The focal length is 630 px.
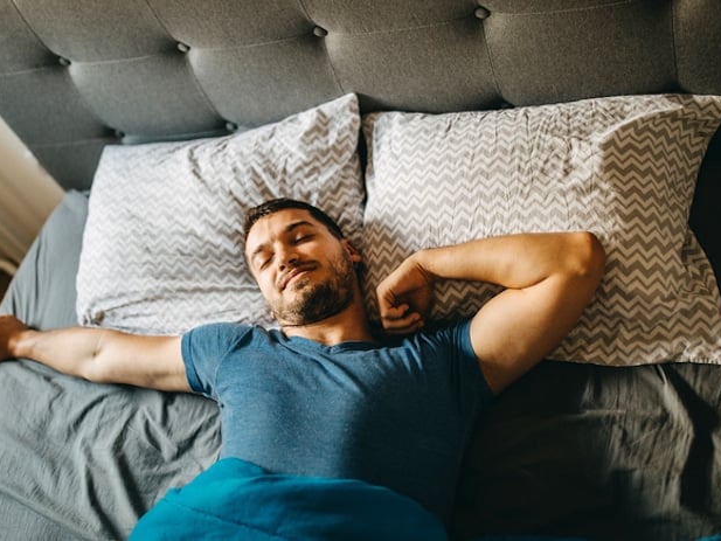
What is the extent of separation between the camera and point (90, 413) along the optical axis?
53.3 inches

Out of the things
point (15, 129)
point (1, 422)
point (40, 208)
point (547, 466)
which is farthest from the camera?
point (40, 208)

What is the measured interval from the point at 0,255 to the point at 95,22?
1.30 metres

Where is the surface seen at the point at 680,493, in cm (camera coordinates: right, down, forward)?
(51, 36, 103)

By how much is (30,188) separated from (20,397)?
3.20 ft

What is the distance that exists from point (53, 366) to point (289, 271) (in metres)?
0.63

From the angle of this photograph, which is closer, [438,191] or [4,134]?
[438,191]

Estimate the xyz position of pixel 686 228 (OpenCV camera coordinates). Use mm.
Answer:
(612, -79, 1210)

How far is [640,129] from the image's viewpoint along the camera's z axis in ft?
3.95

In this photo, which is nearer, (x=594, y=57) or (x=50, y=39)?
(x=594, y=57)

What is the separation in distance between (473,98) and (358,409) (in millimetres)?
713

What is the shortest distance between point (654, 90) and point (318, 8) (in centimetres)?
69

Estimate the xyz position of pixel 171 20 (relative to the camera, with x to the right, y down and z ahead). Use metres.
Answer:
(-0.41, -0.55, 1.36)

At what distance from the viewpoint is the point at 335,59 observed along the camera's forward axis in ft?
4.49

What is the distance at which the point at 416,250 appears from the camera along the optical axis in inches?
51.2

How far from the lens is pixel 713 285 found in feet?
3.86

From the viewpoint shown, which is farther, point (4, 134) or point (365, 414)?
point (4, 134)

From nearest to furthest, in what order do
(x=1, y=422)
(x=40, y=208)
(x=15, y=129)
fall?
(x=1, y=422) → (x=15, y=129) → (x=40, y=208)

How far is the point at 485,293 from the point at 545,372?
0.60ft

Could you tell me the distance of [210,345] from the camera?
50.4 inches

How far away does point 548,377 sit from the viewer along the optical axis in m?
1.20

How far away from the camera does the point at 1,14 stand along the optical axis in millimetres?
1435

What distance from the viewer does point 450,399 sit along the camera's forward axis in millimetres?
1138
